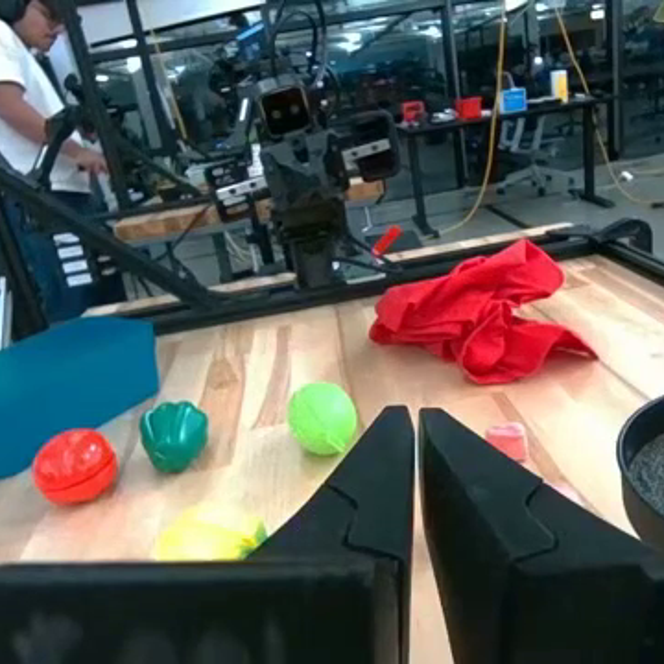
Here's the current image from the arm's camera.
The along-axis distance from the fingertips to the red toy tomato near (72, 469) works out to 260 millimeters.
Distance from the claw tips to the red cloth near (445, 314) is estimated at 426 millimeters.
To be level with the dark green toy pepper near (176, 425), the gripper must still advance 297 millimeters.
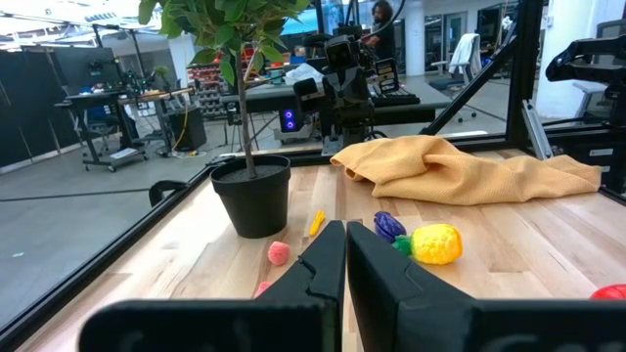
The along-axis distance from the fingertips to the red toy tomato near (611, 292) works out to 149 millimeters.
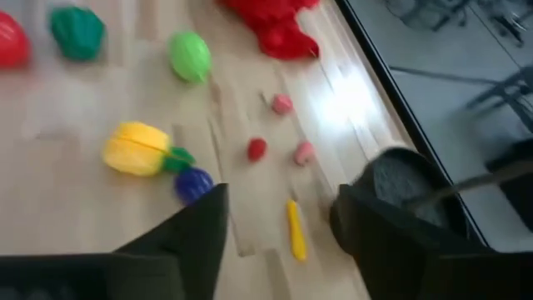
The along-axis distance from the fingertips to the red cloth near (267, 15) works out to 355 millimeters.
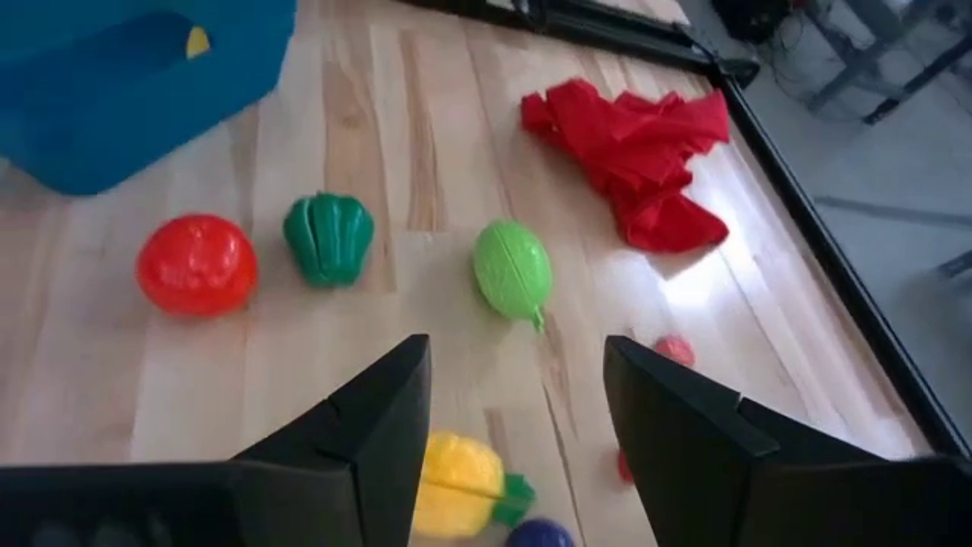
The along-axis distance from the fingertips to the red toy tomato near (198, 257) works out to 133 millimeters.
